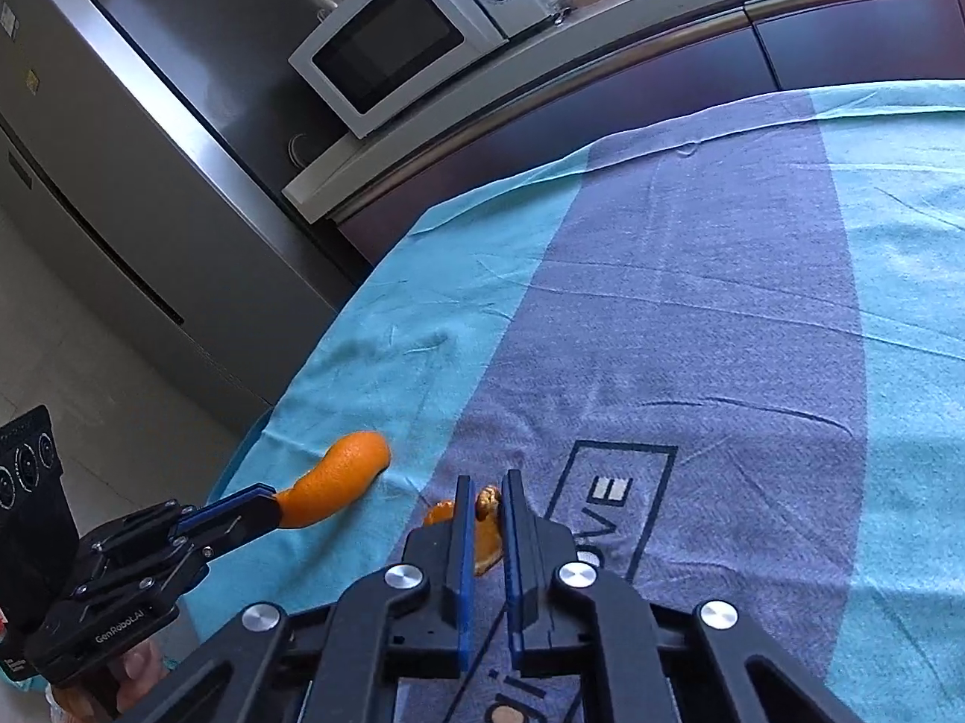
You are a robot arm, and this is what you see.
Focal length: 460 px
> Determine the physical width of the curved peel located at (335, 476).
2.5 cm
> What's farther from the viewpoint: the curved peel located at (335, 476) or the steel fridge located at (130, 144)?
the steel fridge
